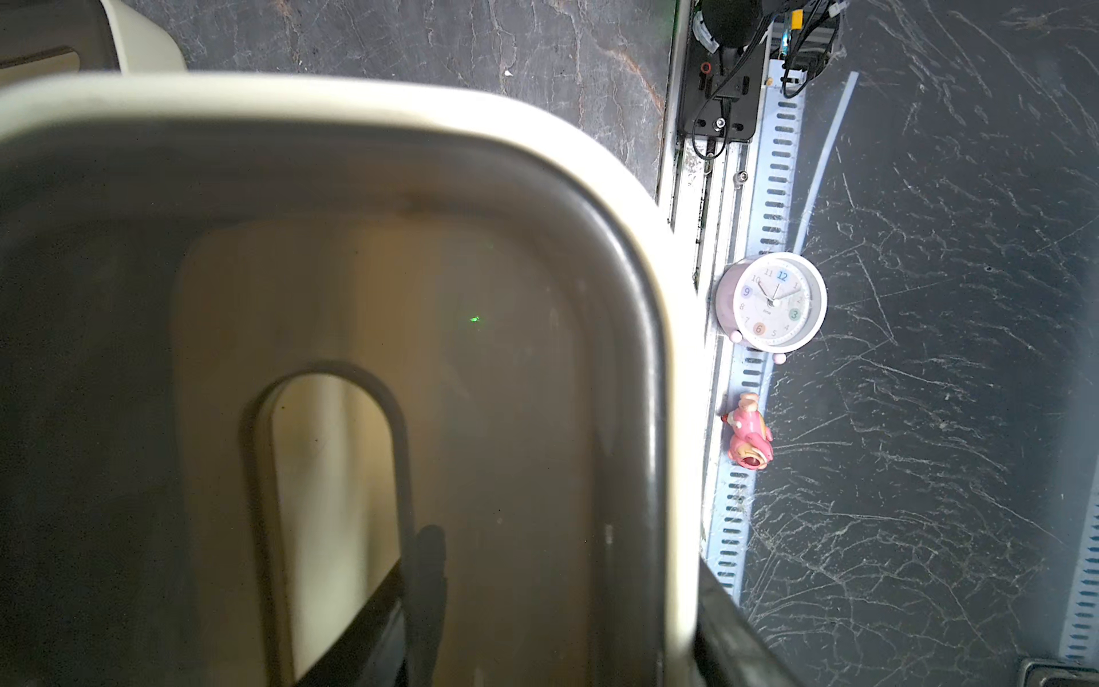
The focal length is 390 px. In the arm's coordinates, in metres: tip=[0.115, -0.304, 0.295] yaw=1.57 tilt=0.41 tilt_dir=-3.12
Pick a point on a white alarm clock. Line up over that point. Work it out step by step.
White alarm clock: pixel (771, 302)
Where the gripper would land: (551, 364)
Offset right in the image ≈ 0.202 m
Offset up in the image ≈ 0.056 m
Image right, in the arm's axes = (cos(yaw), sin(yaw)) = (cos(1.57), sin(1.57)) = (0.001, 1.000)
Image up, in the arm's axes = (-sin(yaw), cos(yaw)) = (-1.000, 0.001)
Move = offset right · image right + offset up · image up = 0.202 · (0.001, 1.000) + 0.056 · (-1.000, 0.001) = (-0.056, 0.202) m
New position = tip + move = (0.115, -0.304) + (-0.056, 0.202) = (0.059, -0.102) m
Distance to move = √((-0.056)² + 0.202²) = 0.210 m
Lined up already (within 0.02 m)? 0.210 ≥ 0.02, so no
